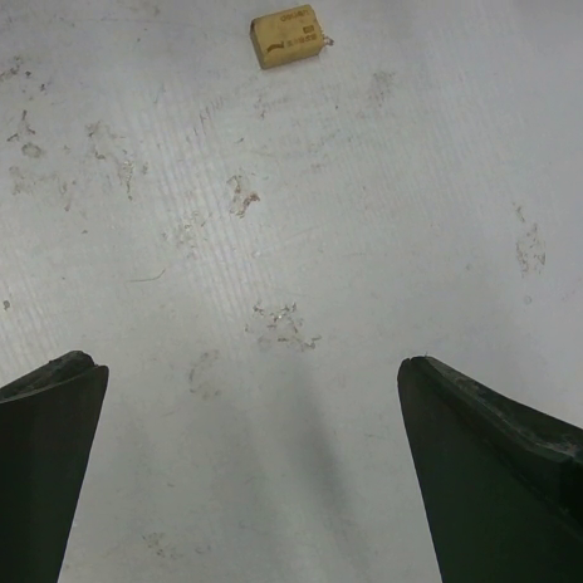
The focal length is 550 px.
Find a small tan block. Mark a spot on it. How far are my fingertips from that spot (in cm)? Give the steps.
Where the fingertips would meet: pixel (248, 367), depth ≈ 14.9 cm
Small tan block: pixel (284, 32), depth ≈ 27.0 cm
Forward = object depth − fingertip depth = 27.0 − 14.9 = 12.1 cm
Right of the fingertips ≈ 1.5 cm
Down from the fingertips ≈ -15.2 cm
Total distance = √(forward² + right² + down²) = √(12.1² + 1.5² + (-15.2)²) = 19.5 cm
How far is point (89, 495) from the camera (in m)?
0.269
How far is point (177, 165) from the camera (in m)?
0.276
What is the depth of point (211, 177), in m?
0.278
